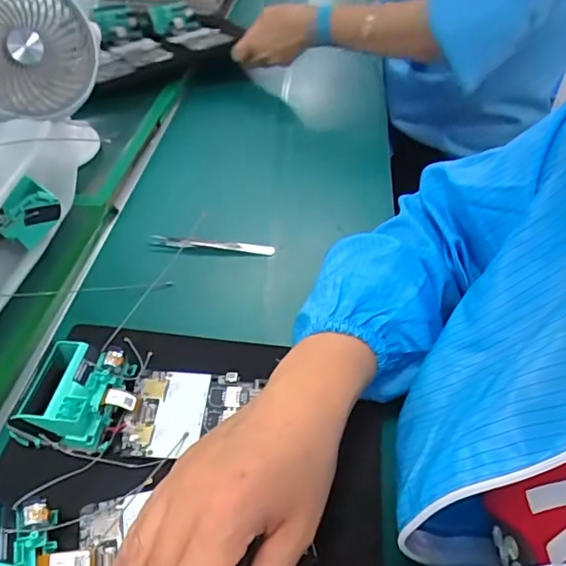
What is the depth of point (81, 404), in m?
0.334
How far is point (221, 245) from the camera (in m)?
0.521
